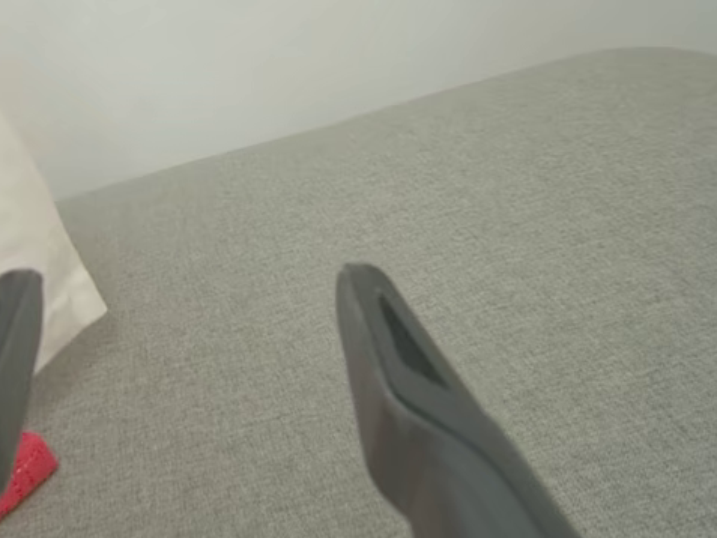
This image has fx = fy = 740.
[INFO] depth reading for the point at (668, 119): 409 mm.
[INFO] depth reading for the point at (522, 158): 383 mm.
[INFO] sensor-to-point at (375, 142) distance: 434 mm.
[INFO] the point at (364, 203) camera distance: 361 mm.
[INFO] the point at (555, 188) or the point at (656, 107) in front: The point at (555, 188).
[INFO] camera depth of the point at (529, 269): 305 mm.
[INFO] the point at (656, 107) to the point at (364, 203) dist: 177 mm.
